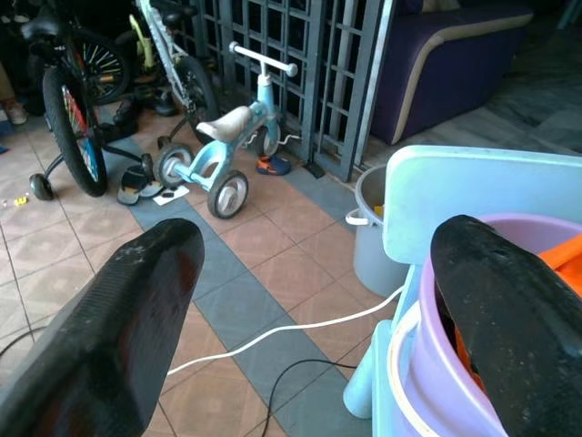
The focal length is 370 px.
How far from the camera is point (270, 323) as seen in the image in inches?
40.30

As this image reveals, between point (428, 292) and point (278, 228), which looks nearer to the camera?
point (428, 292)

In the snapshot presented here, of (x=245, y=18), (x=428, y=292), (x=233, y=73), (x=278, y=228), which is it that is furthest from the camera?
(x=233, y=73)

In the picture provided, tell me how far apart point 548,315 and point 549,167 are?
51.9cm

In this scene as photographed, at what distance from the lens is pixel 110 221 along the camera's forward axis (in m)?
1.276

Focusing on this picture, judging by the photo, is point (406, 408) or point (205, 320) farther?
point (205, 320)

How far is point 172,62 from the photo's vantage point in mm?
1570

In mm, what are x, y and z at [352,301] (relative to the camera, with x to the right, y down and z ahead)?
(168, 246, 1083)

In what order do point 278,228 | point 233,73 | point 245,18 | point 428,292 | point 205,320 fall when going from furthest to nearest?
point 233,73 > point 245,18 > point 278,228 > point 205,320 > point 428,292

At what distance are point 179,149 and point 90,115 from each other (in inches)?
13.46

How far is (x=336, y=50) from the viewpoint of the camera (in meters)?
1.303

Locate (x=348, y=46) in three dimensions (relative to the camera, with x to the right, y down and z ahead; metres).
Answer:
(0.183, -0.583, 1.253)

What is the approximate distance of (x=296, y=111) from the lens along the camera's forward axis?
5.171 ft

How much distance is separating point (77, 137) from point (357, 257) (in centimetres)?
105.1

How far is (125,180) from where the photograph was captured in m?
1.381

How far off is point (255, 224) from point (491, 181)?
898 millimetres

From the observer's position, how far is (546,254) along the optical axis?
0.311 m

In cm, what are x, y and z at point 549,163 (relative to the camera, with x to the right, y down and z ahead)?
(33.2, -7.1, 47.9)

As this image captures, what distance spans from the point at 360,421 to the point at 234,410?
11.64 inches

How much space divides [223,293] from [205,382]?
0.259m

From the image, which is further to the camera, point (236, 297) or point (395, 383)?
point (236, 297)

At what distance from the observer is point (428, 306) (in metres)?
0.359

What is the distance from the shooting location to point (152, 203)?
4.422 ft
